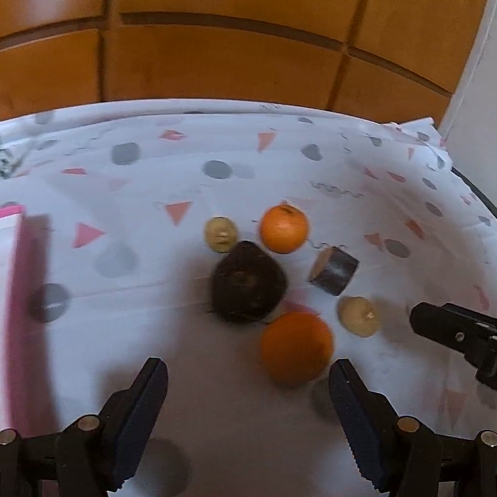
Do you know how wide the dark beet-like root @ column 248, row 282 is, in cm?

roughly 4.6 centimetres

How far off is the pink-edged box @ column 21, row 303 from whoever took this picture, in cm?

The camera is 14.7 centimetres from the pink-edged box @ column 21, row 303.

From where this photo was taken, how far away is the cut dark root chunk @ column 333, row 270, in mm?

Roughly 202 millimetres from the viewpoint.

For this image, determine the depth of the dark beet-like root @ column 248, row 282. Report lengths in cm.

Roughly 18.0 centimetres from the viewpoint.

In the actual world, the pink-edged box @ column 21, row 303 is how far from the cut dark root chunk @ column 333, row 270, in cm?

Around 20.6 centimetres.

